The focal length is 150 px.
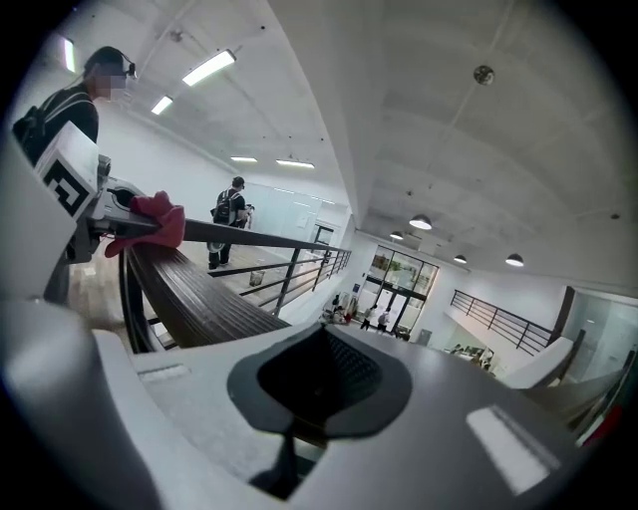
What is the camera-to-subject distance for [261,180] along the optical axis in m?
5.321

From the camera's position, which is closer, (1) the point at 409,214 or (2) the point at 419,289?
(1) the point at 409,214

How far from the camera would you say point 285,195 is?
5.029 meters

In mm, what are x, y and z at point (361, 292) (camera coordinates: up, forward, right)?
(-2186, 7543, 1940)

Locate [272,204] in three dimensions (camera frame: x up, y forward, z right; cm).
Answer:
(164.1, 512.7, -184.2)

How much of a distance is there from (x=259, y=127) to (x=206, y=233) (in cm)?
478.7

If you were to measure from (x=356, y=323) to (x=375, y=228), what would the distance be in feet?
16.241

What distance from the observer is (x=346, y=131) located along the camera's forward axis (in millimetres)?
1188

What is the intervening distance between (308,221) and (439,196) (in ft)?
13.650

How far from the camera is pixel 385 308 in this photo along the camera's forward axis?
729.3 cm

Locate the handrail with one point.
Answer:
(189,294)

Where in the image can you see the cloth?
[171, 227]

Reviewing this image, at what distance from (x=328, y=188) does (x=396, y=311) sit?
6.820 metres

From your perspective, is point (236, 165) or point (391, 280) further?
point (391, 280)

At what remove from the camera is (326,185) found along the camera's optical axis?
15.774 ft

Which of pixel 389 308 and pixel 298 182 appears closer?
pixel 298 182

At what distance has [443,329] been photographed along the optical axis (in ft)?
20.243

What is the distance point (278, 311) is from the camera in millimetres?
1484

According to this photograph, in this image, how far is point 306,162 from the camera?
11.568 ft
